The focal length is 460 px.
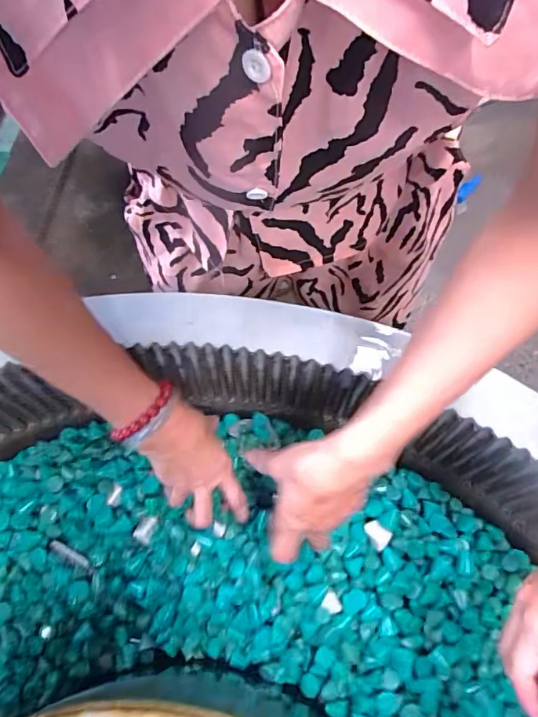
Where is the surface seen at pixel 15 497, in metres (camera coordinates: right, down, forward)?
(-0.269, 0.148, 0.492)

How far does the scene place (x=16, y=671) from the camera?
1.496ft

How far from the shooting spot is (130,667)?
47.9 centimetres

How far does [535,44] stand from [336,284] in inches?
14.49

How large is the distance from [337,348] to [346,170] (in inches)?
7.38

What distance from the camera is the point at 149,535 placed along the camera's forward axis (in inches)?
18.89

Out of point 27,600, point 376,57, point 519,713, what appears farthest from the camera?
point 27,600

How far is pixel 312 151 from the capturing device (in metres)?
0.25

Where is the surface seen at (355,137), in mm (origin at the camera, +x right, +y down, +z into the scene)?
(42, -107, 225)

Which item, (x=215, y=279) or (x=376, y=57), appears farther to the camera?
(x=215, y=279)

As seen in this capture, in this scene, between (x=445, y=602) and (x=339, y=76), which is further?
(x=445, y=602)

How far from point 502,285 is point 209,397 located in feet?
1.09

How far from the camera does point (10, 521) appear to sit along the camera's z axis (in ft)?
1.57

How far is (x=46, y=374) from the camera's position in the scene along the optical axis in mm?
342

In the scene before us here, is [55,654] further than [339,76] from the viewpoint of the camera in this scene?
Yes

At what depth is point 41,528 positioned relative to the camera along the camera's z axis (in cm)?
48.3

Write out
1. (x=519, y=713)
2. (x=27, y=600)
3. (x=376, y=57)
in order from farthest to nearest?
(x=27, y=600) → (x=519, y=713) → (x=376, y=57)

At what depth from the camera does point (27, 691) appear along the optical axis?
45.6 centimetres

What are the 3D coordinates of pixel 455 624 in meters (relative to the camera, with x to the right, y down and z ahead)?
(0.180, 0.257, 0.448)

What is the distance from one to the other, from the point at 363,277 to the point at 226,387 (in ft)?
0.61

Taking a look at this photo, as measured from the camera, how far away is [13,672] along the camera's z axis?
0.46m

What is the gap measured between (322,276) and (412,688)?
41.8 cm

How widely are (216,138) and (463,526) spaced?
45.2 cm
